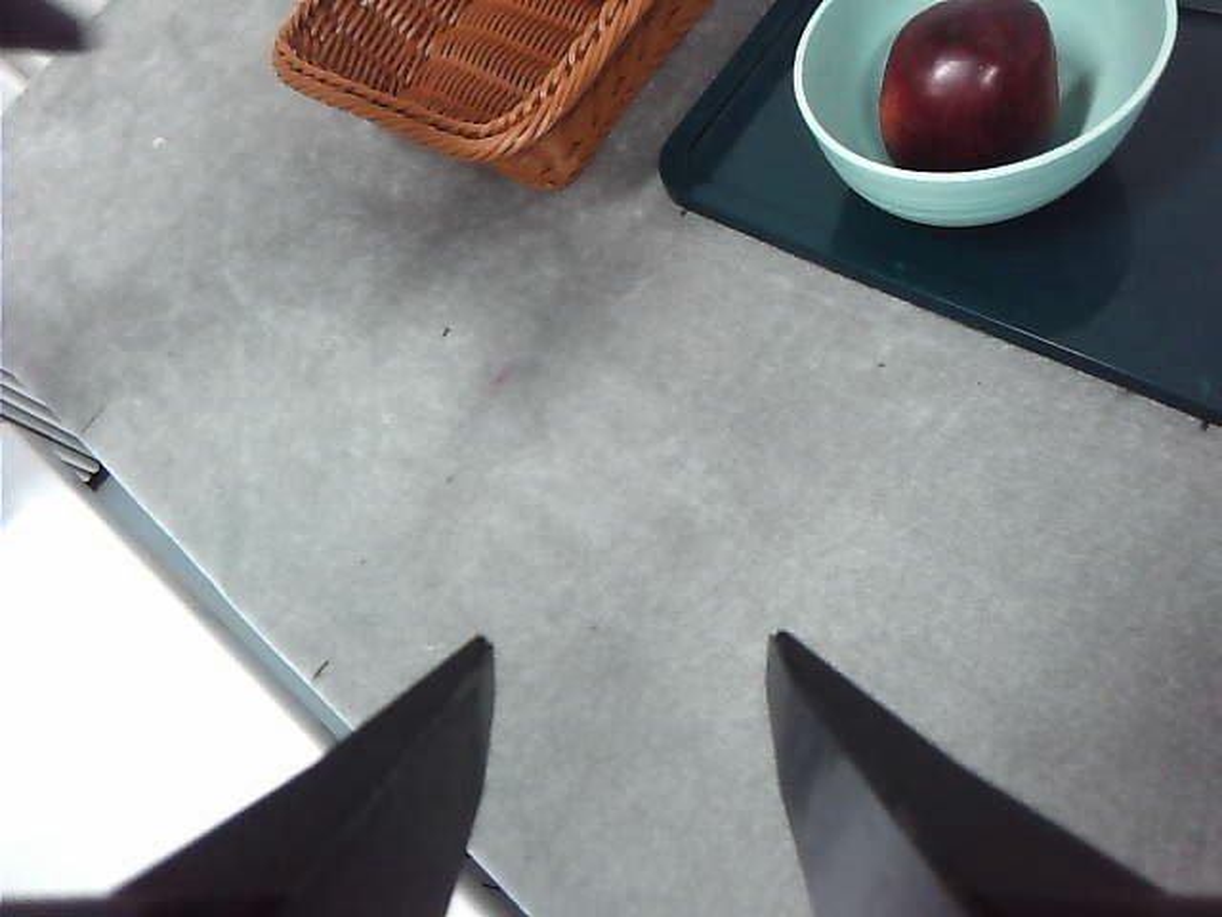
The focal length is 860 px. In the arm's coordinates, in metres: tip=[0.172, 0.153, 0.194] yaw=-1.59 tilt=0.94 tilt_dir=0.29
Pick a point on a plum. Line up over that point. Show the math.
Plum: at (969, 81)
Spot straight below the gripper: (837, 812)
Error right in the image ≈ 0.079 m
Error up in the image ≈ 0.219 m
Image right, in the arm's axes = (cos(yaw), sin(yaw)) = (cos(-1.59), sin(-1.59)) = (-0.019, -1.000)
Image up, in the arm's axes = (-sin(yaw), cos(yaw)) = (1.000, -0.019)
Move = error right × image right + error up × image up = 0.079 × (-0.019, -1.000) + 0.219 × (1.000, -0.019) = (0.217, -0.083) m
Goal = tip + move = (0.172, 0.153) + (0.217, -0.083) = (0.389, 0.070) m
Distance to move = √(0.217² + (-0.083)²) = 0.232 m
Lined up before moving (within 0.02 m)? 0.232 ≥ 0.02, so no
